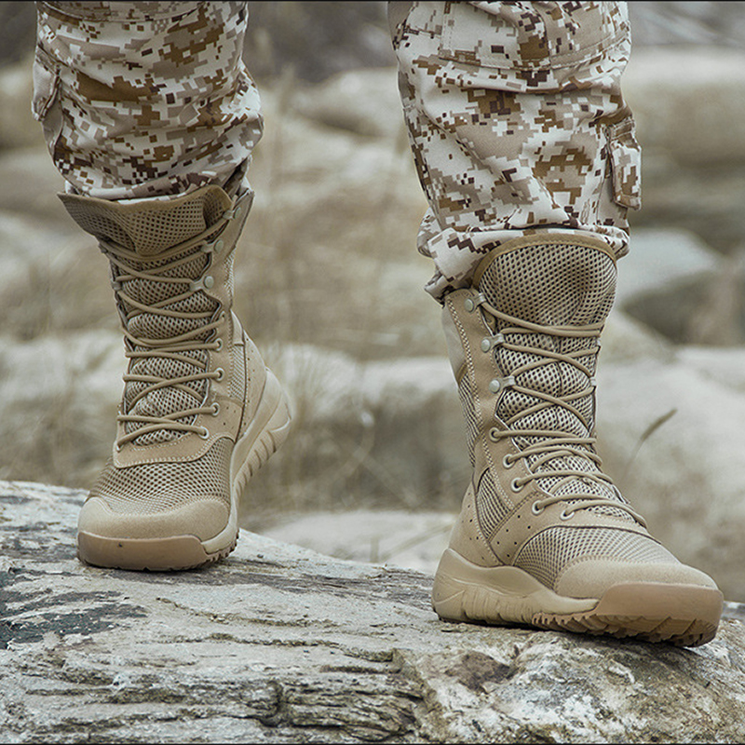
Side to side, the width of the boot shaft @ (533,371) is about 3.9 inches.
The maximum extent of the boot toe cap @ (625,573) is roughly 3.9 inches.
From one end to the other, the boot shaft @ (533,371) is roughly 7.1 inches.
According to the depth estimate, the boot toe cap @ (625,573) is 38.2 inches from the camera.
